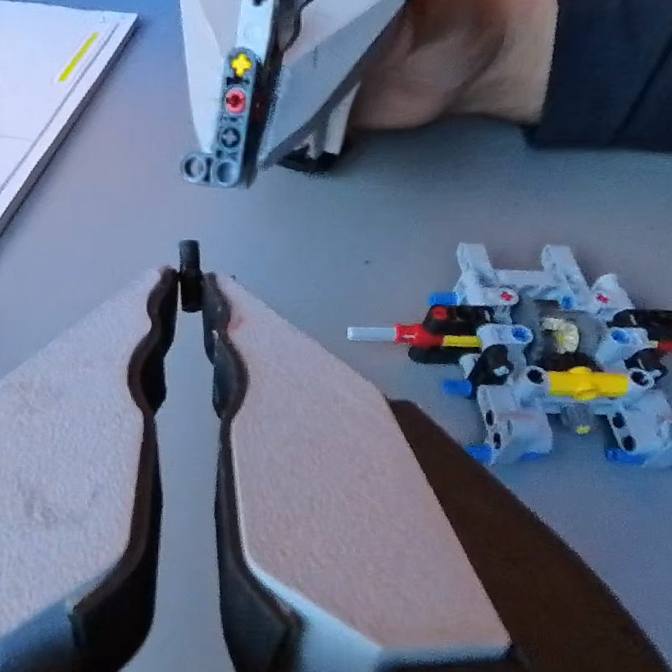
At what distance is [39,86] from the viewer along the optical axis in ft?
1.051

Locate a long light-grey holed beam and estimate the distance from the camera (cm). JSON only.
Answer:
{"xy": [244, 83], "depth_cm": 15.0}

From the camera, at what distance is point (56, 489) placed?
0.246 feet

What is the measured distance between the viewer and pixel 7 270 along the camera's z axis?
0.246 metres

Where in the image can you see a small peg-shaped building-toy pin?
(189, 274)

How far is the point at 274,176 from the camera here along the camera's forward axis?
1.000ft

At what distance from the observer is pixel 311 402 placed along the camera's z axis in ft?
0.314

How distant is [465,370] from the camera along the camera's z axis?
24.3cm

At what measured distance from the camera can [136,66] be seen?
1.147 feet

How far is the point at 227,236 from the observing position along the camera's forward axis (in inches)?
10.88
